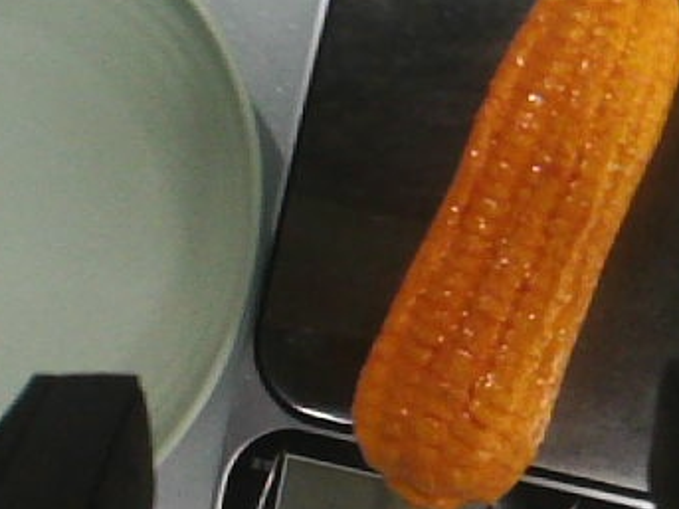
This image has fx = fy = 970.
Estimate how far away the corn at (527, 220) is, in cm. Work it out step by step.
Real size ≈ 3.7 cm
Edges: (449, 189), (607, 253)
Apparent size = √((607 − 449)² + (253 − 189)²) = 170 px
Depth = focal length × real size ÷ apparent size = 970 × 3.7 ÷ 170 = 21.1 cm
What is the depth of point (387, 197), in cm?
24.9
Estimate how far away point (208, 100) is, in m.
0.283
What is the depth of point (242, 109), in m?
0.266
